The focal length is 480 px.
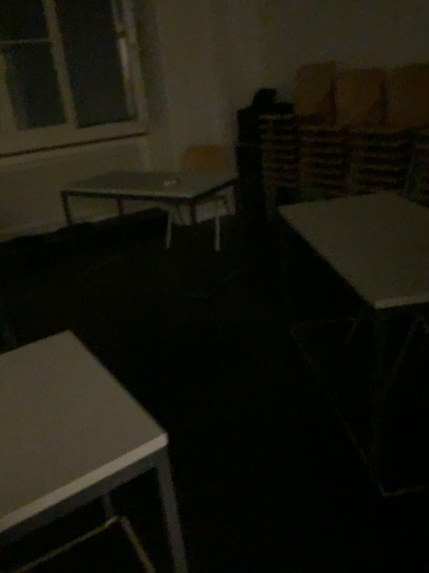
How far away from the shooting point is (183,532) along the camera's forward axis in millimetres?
1595

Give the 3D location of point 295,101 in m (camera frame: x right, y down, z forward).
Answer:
(0.77, -1.69, 4.54)

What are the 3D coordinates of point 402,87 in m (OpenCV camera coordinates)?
(1.40, -1.43, 3.57)

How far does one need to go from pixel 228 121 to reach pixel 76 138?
1517mm

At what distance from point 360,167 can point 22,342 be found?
2647 mm

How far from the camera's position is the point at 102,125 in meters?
4.70

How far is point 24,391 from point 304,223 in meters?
1.43

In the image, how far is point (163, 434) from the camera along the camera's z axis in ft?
3.35

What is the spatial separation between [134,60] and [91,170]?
1111 mm

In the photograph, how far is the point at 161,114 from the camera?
4.67 meters

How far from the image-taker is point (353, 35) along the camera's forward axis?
3910 millimetres

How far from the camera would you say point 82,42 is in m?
4.46

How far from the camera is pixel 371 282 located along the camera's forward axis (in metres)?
1.55

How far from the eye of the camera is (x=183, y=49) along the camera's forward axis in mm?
4434

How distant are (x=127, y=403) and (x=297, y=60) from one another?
4260 mm

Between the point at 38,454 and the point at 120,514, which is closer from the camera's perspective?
the point at 38,454

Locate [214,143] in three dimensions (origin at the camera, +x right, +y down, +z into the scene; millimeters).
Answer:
(10, -1370, 4828)

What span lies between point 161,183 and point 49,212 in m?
1.64

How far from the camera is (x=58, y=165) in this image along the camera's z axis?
4.56 metres
